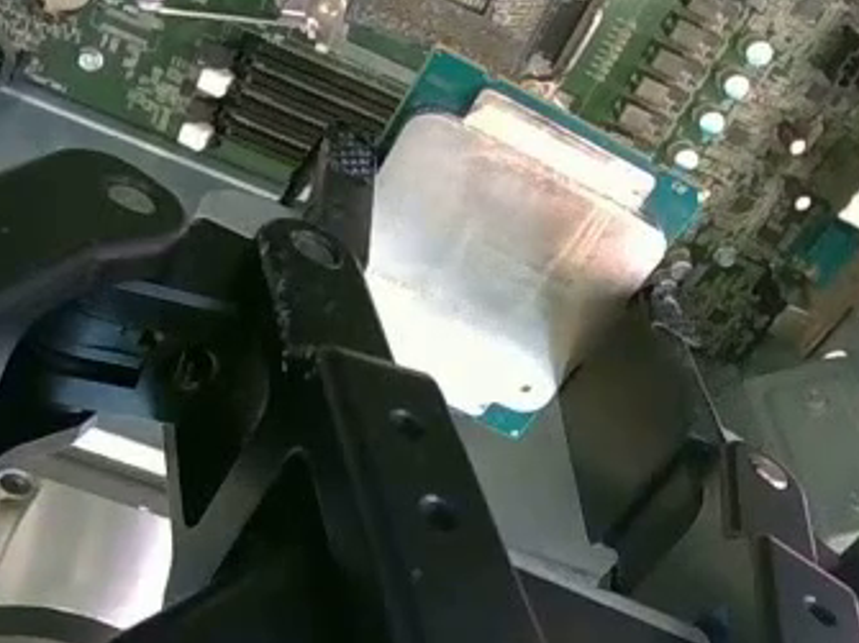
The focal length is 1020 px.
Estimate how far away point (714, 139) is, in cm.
33.9
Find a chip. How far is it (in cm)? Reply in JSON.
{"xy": [501, 257], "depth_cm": 14.5}
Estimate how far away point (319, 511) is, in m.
0.081
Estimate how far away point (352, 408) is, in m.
0.084
